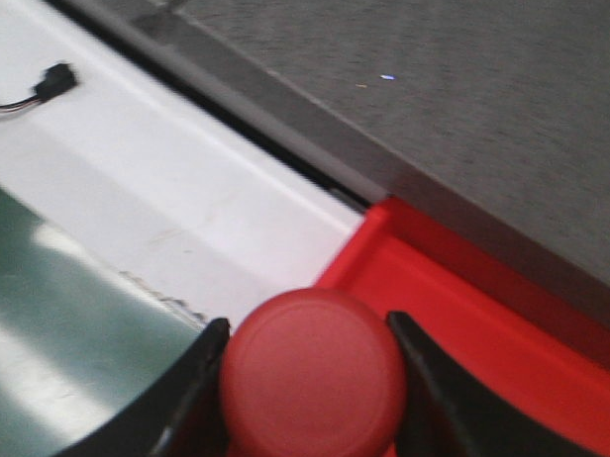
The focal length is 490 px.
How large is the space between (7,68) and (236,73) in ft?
0.722

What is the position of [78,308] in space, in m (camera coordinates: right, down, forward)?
(-0.127, 0.045, 0.277)

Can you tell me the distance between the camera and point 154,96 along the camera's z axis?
450mm

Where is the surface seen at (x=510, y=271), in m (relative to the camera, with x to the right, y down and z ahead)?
(0.154, 0.032, 0.367)

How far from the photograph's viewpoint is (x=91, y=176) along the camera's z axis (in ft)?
1.300

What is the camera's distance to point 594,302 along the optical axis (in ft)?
1.102

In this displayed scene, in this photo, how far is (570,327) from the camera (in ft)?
1.222

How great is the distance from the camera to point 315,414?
0.308ft

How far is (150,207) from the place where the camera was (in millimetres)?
392

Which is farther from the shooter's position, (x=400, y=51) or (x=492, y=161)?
(x=400, y=51)

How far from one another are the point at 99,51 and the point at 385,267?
33.5 centimetres

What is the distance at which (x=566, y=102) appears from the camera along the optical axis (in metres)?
0.411

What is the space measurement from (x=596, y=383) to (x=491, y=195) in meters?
0.176

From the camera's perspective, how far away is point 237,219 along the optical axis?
40.2 cm

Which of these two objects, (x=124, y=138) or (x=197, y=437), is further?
(x=124, y=138)

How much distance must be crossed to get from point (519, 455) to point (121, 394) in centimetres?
24.1

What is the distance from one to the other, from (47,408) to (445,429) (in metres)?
0.242

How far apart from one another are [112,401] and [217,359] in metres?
0.195

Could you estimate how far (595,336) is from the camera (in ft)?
1.197

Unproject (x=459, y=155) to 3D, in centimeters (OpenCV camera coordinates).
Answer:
(11.3, -5.3, 35.5)

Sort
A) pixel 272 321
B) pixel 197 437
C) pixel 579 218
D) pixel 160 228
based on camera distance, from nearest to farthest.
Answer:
pixel 197 437
pixel 272 321
pixel 579 218
pixel 160 228

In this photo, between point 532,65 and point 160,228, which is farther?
point 532,65

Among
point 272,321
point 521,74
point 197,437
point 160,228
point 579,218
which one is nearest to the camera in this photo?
point 197,437
